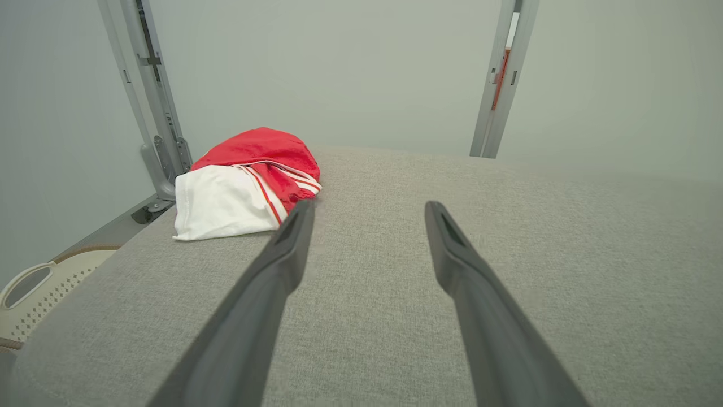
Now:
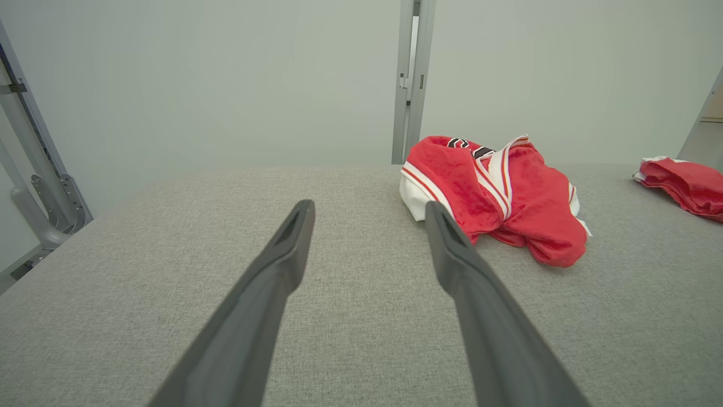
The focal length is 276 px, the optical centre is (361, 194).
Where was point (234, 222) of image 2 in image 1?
[341, 187]
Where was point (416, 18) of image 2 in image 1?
[516, 15]
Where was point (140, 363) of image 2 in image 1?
hidden
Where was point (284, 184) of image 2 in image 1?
[379, 162]
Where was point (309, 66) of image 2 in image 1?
[402, 57]
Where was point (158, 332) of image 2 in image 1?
hidden
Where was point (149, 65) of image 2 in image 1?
[261, 49]
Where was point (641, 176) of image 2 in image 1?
out of view
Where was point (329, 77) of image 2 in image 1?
[419, 69]
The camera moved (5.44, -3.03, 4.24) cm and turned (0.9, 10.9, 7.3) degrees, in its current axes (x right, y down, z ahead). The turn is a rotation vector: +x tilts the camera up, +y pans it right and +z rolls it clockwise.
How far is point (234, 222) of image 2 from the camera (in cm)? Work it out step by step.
Match in image 1: (341, 187)
Lens distortion: small
Corrected for the turn = (341, 187) rotated by (-0.9, -10.9, -7.3) degrees = (286, 197)
Shift in x = 286 - 234 = 52 px
Pixels from centre = 286 - 361 = -75 px
Depth = (focal length * move right - pixels from centre * move ahead) / shift = (276 * 5.44 - (-75) * 4.24) / 52 = (1501.44 - (-318)) / 52 = 1819.44 / 52 = 35.0 cm
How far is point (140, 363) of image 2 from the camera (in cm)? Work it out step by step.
Match in image 1: hidden, so can't triangulate
Depth: about 19.9 cm
